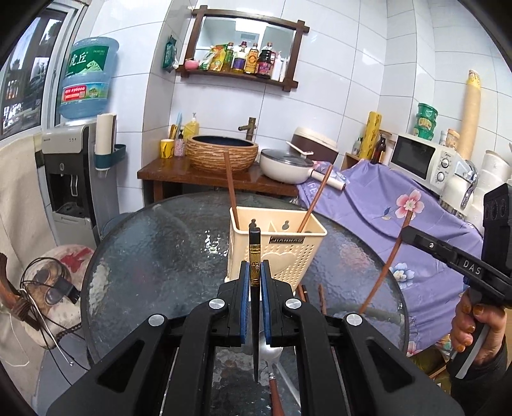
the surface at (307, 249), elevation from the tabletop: 5 inches
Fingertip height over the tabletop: 8 inches
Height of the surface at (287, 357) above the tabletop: 0 inches
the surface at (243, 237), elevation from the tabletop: 6 inches
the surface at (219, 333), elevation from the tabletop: 9 inches
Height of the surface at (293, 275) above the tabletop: 3 inches
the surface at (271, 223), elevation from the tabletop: 5 inches
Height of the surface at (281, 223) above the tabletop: 5 inches
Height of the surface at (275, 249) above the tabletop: 5 inches
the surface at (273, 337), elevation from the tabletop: 9 inches
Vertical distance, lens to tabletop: 12 inches
